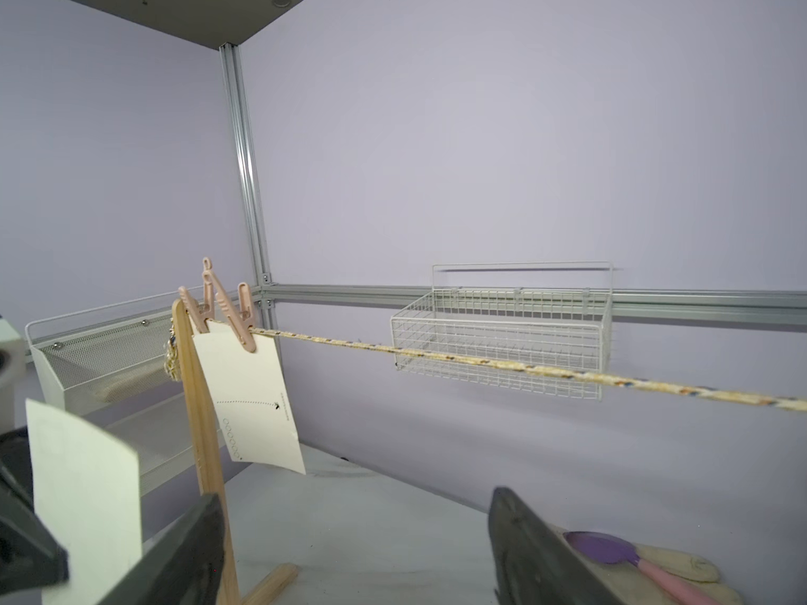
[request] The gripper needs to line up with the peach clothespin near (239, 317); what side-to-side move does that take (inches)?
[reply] Probably 4.0 in to the left.
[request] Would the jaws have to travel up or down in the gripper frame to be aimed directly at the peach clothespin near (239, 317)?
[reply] Go down.
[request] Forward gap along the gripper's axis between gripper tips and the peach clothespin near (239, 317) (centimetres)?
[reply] I'd say 21.6 cm.
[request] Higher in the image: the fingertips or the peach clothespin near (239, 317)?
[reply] The peach clothespin near (239, 317) is higher in the image.
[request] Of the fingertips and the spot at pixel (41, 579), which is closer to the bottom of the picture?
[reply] The spot at pixel (41, 579) is nearer the bottom of the picture than the fingertips.
